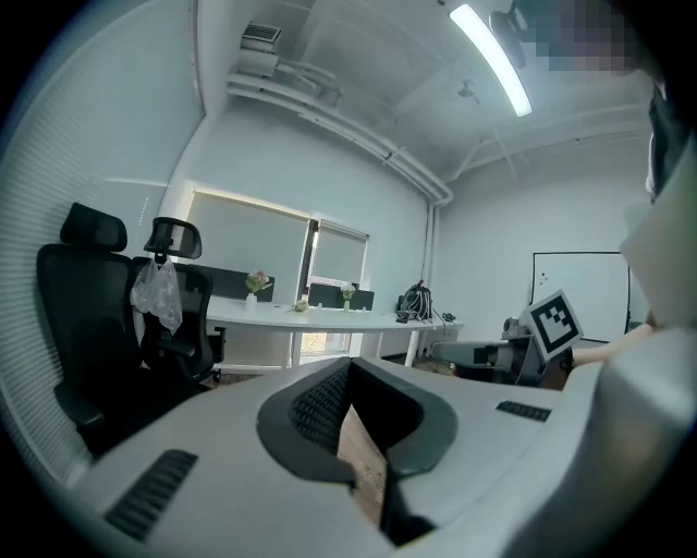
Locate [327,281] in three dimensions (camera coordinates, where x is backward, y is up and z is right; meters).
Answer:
(-1.950, -0.038, -0.246)

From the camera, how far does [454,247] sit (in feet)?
7.905

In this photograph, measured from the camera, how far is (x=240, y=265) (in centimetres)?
143.7

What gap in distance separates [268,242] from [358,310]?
1.224 m

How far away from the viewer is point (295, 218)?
5.528 feet

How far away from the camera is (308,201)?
5.300 ft

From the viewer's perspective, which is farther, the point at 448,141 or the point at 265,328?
the point at 448,141

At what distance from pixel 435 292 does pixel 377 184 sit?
1.955 m

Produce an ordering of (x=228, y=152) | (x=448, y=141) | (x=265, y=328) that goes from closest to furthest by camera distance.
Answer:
1. (x=265, y=328)
2. (x=228, y=152)
3. (x=448, y=141)

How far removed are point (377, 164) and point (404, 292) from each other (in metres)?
1.920

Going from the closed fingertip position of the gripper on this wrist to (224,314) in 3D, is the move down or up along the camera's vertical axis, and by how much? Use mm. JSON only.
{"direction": "down", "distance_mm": 161}

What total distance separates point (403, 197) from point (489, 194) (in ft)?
4.621

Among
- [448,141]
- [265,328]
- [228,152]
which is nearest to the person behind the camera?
[265,328]

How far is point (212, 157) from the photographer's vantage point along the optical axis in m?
1.091

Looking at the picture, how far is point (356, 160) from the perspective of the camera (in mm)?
1883

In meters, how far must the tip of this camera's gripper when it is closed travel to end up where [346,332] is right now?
1.128

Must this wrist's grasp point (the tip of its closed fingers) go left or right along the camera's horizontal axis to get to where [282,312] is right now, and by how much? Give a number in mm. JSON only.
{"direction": "left", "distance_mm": 513}

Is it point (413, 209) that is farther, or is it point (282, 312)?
point (413, 209)

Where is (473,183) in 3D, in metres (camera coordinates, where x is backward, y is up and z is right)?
(-2.158, 1.612, 2.124)

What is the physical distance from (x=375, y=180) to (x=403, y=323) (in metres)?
1.858

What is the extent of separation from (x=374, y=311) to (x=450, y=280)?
1417 millimetres

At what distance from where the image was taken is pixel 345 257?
6.751 ft

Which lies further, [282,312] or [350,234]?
[350,234]

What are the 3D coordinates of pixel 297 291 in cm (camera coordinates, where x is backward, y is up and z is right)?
(-174.8, -14.2, -54.6)

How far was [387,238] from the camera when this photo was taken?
7.081 feet

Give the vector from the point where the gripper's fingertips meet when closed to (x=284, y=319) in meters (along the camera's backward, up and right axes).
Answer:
(-0.909, -0.217, -0.420)

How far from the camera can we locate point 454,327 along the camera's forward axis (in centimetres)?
191.2
